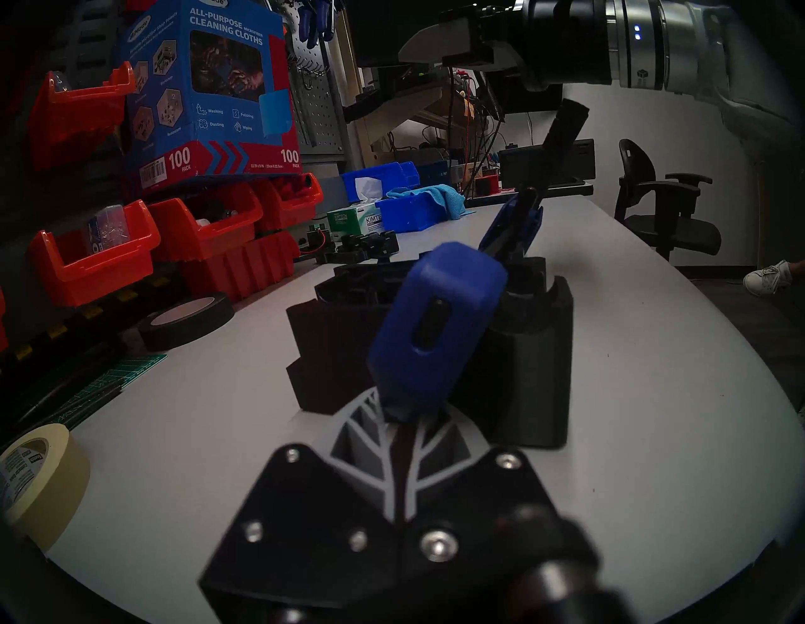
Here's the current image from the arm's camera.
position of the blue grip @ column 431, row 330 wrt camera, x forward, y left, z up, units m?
(0.081, -0.008, -0.005)
